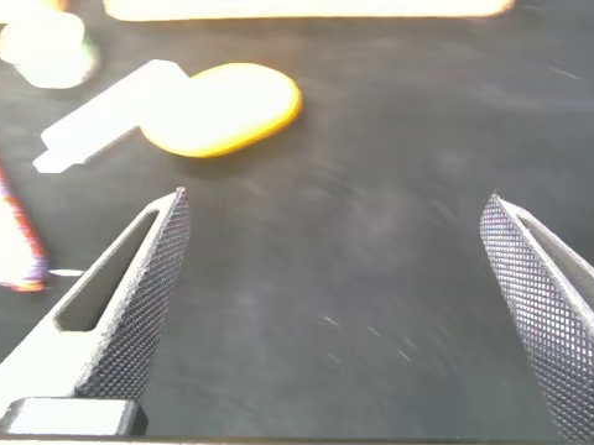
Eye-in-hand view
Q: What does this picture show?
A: An overexposed view from a gripper shows its two textured fingers over a dark surface, with a rounded yellow object, a pale blocky object and a few other bright items beyond and to the left.
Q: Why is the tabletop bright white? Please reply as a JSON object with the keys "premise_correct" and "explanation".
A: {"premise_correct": false, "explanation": "The surface is not bright white; it is dark grey, nearly black."}
Q: If I'm looking through this camera, how far away is point x=507, y=31 (mm)?
A: 348
Q: Quick one: depth of the mango located at x=222, y=110 (mm)?
A: 309
Q: what is the distance from camera to point x=204, y=66 minus the distance to point x=185, y=386
Answer in mm.
A: 114
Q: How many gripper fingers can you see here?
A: There are two gripper fingers.
